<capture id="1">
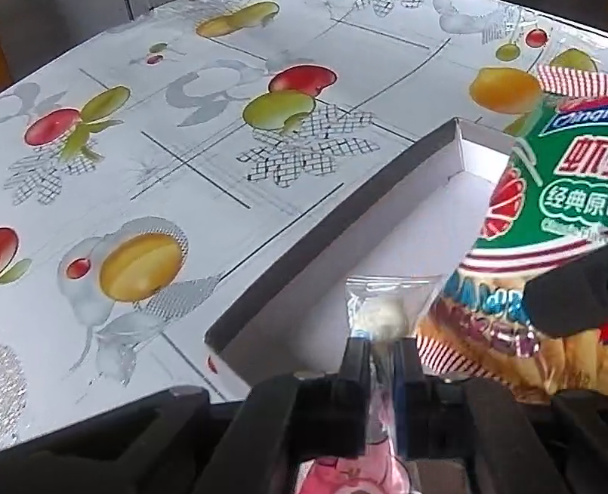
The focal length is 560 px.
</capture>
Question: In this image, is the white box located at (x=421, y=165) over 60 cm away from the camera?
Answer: no

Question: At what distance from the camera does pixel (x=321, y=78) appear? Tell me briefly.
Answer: The z-distance from the camera to pixel (x=321, y=78) is 44.2 cm.

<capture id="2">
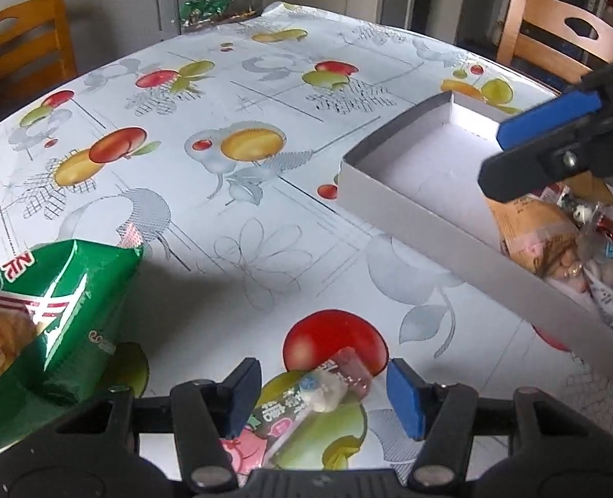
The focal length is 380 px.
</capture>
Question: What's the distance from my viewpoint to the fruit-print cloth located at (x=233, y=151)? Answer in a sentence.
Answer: In camera coordinates, the fruit-print cloth located at (x=233, y=151) has a depth of 31.5 cm.

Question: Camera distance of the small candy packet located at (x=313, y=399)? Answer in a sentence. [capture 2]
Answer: The image puts the small candy packet located at (x=313, y=399) at a depth of 16.7 cm.

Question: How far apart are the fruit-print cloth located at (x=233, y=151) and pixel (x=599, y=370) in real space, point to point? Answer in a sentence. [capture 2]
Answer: As the crow flies, the fruit-print cloth located at (x=233, y=151) to pixel (x=599, y=370) is 32.7 cm.

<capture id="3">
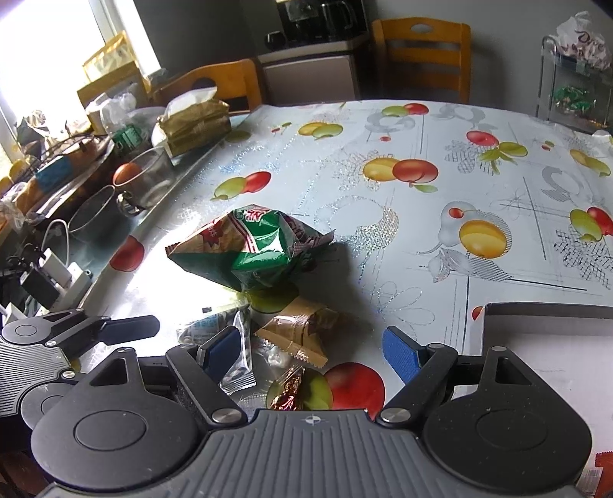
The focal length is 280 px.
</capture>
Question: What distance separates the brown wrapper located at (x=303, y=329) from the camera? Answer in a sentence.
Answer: Looking through the camera, the brown wrapper located at (x=303, y=329) is about 21.0 cm away.

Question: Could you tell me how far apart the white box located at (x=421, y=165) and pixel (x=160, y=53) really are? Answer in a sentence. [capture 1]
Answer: The vector from the white box located at (x=421, y=165) to pixel (x=160, y=53) has a length of 34.6 cm.

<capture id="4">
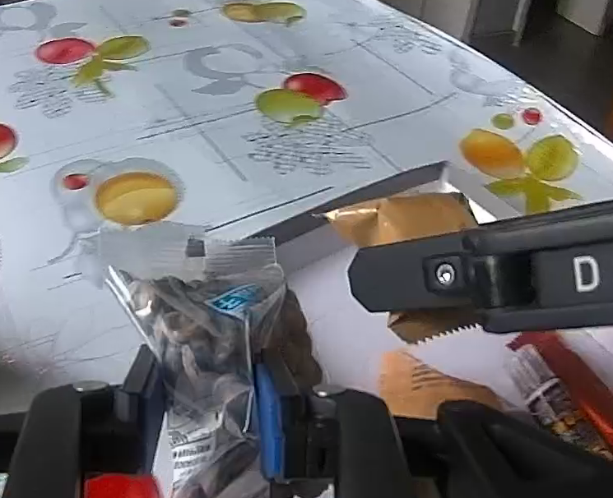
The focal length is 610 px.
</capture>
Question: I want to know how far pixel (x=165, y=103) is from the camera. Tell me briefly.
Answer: Along the camera's viewing axis, pixel (x=165, y=103) is 47.5 cm out.

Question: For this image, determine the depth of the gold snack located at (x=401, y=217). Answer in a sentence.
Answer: The gold snack located at (x=401, y=217) is at a depth of 19.1 cm.

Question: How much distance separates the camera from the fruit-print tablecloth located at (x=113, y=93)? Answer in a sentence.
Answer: Measured from the camera, the fruit-print tablecloth located at (x=113, y=93) is 47.6 cm away.

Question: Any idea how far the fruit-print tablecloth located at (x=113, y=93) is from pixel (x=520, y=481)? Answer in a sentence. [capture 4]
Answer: The distance separating the fruit-print tablecloth located at (x=113, y=93) and pixel (x=520, y=481) is roughly 47.1 cm.

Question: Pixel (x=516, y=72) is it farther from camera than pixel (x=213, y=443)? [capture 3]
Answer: yes

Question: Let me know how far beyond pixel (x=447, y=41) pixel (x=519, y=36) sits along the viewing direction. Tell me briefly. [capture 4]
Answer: The range offset of pixel (x=519, y=36) beyond pixel (x=447, y=41) is 207.8 cm.

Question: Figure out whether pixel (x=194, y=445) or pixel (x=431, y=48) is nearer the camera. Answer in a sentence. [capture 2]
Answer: For pixel (x=431, y=48) versus pixel (x=194, y=445), closer to the camera is pixel (x=194, y=445).

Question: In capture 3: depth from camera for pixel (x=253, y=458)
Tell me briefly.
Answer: The z-distance from the camera to pixel (x=253, y=458) is 4.2 cm.

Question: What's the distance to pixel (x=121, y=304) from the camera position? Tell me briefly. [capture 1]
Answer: Measured from the camera, pixel (x=121, y=304) is 31.0 cm away.

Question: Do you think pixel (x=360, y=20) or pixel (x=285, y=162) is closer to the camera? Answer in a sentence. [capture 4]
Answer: Between pixel (x=360, y=20) and pixel (x=285, y=162), the one that comes first in depth is pixel (x=285, y=162).

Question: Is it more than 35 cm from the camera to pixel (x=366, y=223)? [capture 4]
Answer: no

